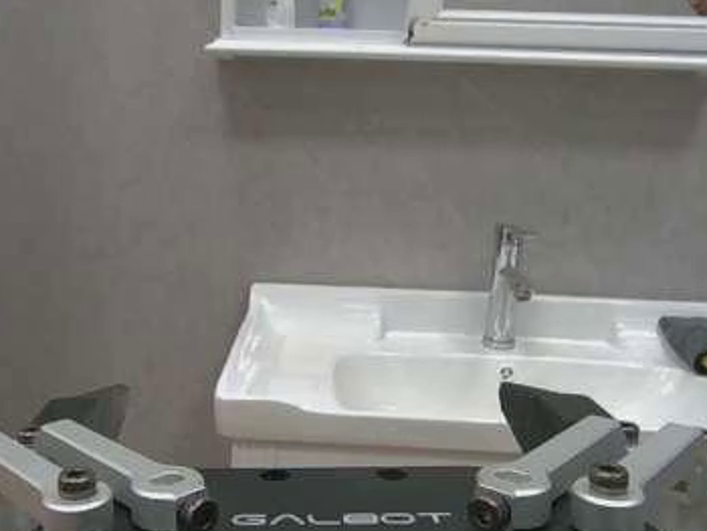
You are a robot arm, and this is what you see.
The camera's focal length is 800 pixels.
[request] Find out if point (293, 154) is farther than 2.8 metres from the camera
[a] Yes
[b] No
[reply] [b]
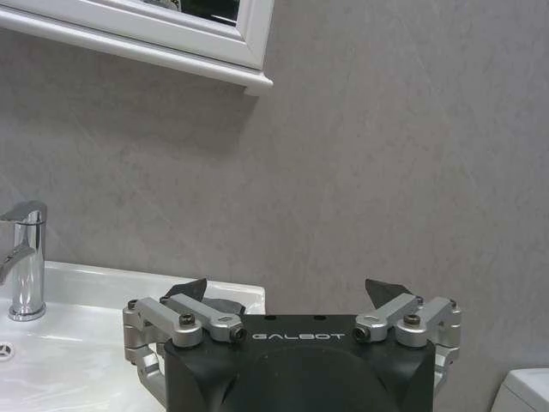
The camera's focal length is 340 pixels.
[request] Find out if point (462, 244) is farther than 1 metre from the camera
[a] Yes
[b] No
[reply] [b]
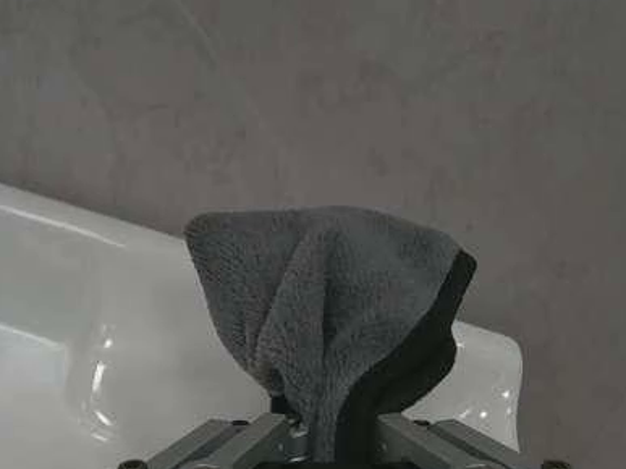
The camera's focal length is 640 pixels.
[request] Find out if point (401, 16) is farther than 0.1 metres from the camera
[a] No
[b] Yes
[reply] [b]
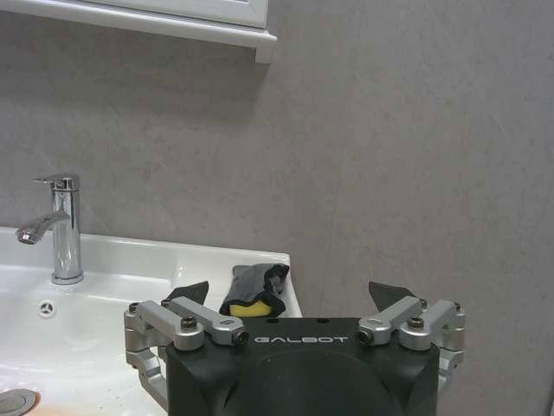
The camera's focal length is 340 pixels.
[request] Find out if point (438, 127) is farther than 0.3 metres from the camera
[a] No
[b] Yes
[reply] [b]
